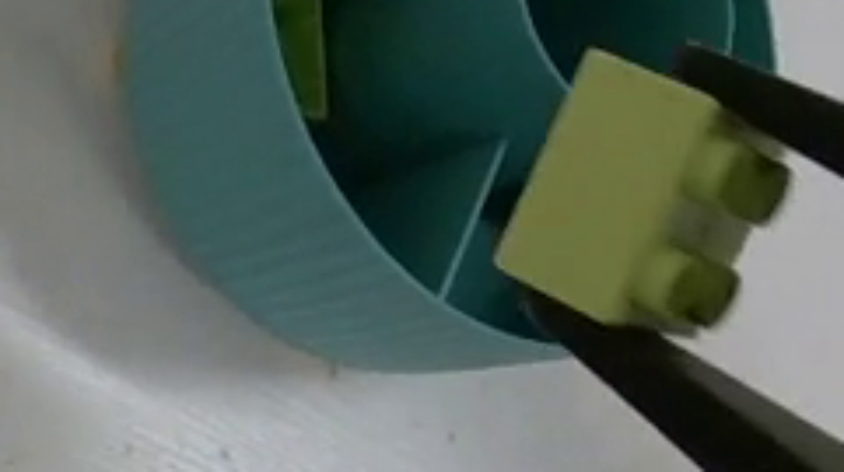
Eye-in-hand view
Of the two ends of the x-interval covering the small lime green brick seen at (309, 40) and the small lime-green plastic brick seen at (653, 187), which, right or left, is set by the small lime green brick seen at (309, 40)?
left
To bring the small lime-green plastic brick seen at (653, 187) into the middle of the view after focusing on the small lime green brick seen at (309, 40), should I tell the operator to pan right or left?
right
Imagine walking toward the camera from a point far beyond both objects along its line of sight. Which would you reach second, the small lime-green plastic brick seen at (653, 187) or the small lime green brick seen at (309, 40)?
the small lime-green plastic brick
